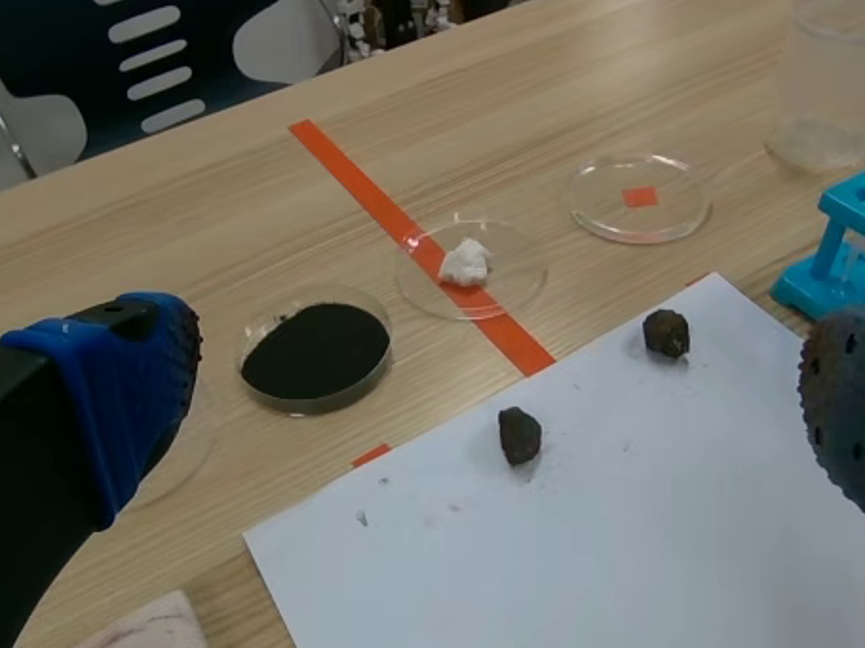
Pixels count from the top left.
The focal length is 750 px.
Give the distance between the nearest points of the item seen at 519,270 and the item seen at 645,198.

~0.04 m

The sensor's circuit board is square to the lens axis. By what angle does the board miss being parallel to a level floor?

~45 degrees

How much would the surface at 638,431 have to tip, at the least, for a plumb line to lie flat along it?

~90 degrees

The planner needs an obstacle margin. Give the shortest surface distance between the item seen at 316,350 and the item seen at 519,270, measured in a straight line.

~0.02 m

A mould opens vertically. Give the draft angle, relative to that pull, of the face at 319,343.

~87 degrees

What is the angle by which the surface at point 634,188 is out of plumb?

~89 degrees

